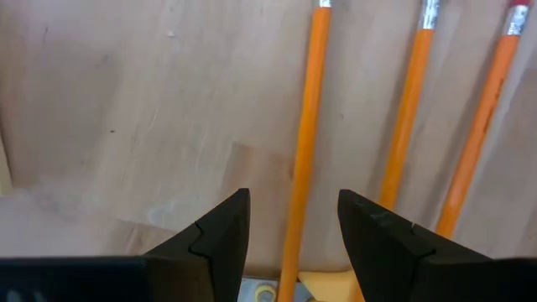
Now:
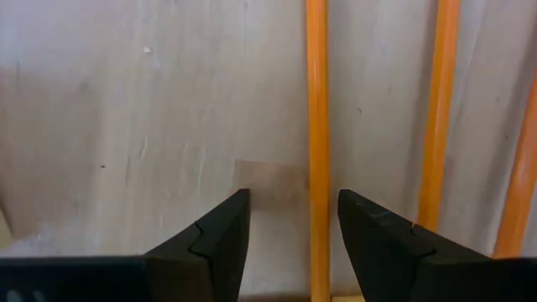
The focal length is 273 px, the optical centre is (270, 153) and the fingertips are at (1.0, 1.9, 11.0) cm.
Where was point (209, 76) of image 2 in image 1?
[220, 67]
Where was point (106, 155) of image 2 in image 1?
[116, 122]
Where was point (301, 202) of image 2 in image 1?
[284, 187]
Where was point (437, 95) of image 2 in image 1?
[404, 113]
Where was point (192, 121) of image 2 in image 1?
[200, 102]
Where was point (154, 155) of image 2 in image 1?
[161, 128]
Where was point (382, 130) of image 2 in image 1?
[357, 134]
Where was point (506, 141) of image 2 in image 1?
[450, 157]
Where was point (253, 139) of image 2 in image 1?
[251, 127]
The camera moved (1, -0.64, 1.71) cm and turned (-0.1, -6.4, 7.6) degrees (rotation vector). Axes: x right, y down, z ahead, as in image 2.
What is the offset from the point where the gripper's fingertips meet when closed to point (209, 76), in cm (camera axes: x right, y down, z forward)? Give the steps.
In image 1: (220, 67)
Lens distortion: small
Corrected for the turn = (220, 67) rotated by (0.1, 6.4, -7.6) degrees = (240, 73)
Shift in x = 240 - 209 = 31 px
Pixels from centre = 240 - 270 = -30 px
Depth = (focal length · move right - pixels from centre · move ahead) / shift = (273 · 1 - (-30) · 1.71) / 31 = (273 - (-51.3)) / 31 = 324.3 / 31 = 10.5 cm
Right of the camera = (x - centre x) · depth / focal length = (209 - 270) · 10.5 / 273 = -2.3 cm
Down from the camera = (y - centre y) · depth / focal length = (76 - 153) · 10.5 / 273 = -3.0 cm
Offset = (right, down, depth) - fingertips = (-2.3, -3.0, 10.5) - (1.0, 1.9, 11.0) = (-3.3, -4.9, -0.5) cm
Between the fingers? no
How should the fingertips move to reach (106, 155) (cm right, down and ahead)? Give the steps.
In image 1: (116, 122)
Lens distortion: small
Corrected for the turn = (116, 122) rotated by (0.1, 6.4, -7.6) degrees = (151, 141)
Shift in x = 151 - 106 = 45 px
Pixels from centre = 151 - 270 = -119 px
Depth = (focal length · move right - pixels from centre · move ahead) / shift = (273 · 1 - (-119) · 1.71) / 45 = (273 - (-203.49)) / 45 = 476.49 / 45 = 10.6 cm
Right of the camera = (x - centre x) · depth / focal length = (106 - 270) · 10.6 / 273 = -6.4 cm
Down from the camera = (y - centre y) · depth / focal length = (155 - 153) · 10.6 / 273 = 0.1 cm
Offset = (right, down, depth) - fingertips = (-6.4, 0.1, 10.6) - (1.0, 1.9, 11.0) = (-7.4, -1.8, -0.4) cm
Between the fingers? no
